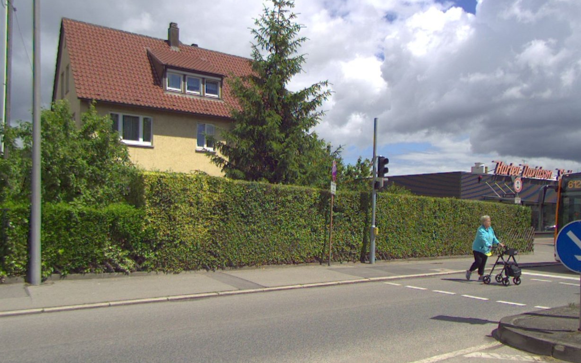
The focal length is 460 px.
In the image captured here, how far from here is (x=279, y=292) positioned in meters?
8.69

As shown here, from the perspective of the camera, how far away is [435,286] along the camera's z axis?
9.97 meters

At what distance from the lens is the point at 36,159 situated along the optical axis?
9.44m

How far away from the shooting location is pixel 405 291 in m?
8.96

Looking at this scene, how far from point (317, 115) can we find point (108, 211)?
335 inches

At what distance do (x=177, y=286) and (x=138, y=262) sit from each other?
182 centimetres

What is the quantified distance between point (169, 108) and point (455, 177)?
742 inches

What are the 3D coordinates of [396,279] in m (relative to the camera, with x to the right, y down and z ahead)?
(2.46, 2.19, 10.75)

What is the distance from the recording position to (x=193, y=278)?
9605 mm

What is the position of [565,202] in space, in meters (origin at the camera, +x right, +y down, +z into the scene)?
(8.84, 0.68, 15.23)

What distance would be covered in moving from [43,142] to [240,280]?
5.16 meters

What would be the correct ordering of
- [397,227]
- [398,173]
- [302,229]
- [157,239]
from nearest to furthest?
[157,239]
[302,229]
[397,227]
[398,173]

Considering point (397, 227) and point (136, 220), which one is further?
point (397, 227)

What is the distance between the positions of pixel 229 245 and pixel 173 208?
68.7 inches

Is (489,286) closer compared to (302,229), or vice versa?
(489,286)

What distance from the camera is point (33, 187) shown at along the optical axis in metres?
8.71

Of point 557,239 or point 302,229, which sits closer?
point 557,239

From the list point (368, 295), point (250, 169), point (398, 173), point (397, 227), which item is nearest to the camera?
point (368, 295)

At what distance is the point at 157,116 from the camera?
23645mm

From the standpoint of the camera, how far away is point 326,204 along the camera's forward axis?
1328 cm

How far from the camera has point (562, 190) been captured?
1462cm

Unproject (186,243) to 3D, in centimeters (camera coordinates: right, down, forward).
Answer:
(-243, 139, 1069)

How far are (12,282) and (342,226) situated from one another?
8514 mm
